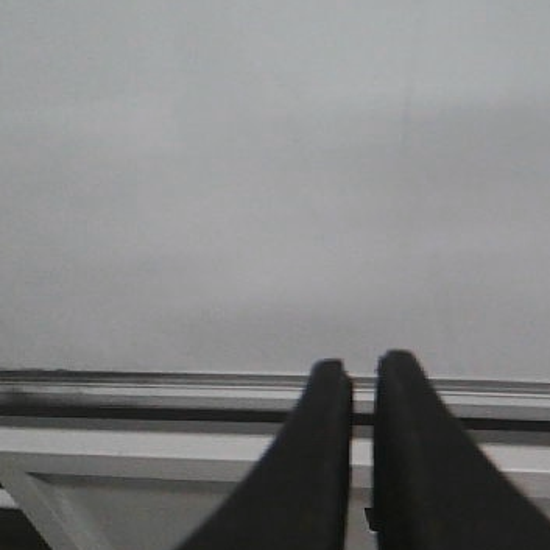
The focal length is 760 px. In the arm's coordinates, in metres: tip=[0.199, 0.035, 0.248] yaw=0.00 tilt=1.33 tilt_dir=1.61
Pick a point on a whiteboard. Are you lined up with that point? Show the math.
Whiteboard: at (502, 112)
Where the gripper would land if lowered straight down: (372, 412)
Gap right in the picture ≈ 0.038 m
Gap up in the picture ≈ 0.116 m
Picture right, in the arm's axes = (cos(yaw), sin(yaw)) = (cos(0.00), sin(0.00)) = (1.000, 0.000)
Picture up, in the arm's axes = (-sin(yaw), cos(yaw)) = (0.000, 1.000)
Move = gap right × picture right + gap up × picture up = 0.038 × (1.000, 0.000) + 0.116 × (0.000, 1.000) = (0.038, 0.116) m
Goal = tip + move = (0.199, 0.035) + (0.038, 0.116) = (0.237, 0.151) m
Length of the move = √(0.038² + 0.116²) = 0.122 m
Lined up (within 0.02 m)? 0.122 ≥ 0.02, so no
